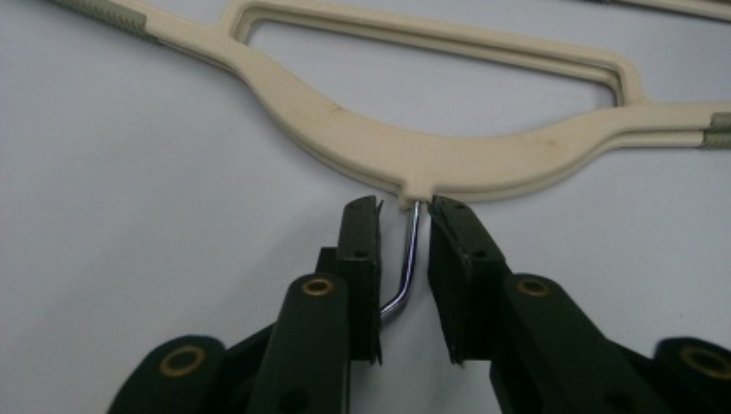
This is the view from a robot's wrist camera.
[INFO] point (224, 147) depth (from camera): 0.122m
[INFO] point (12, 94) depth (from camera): 0.124m
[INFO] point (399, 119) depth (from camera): 0.131m
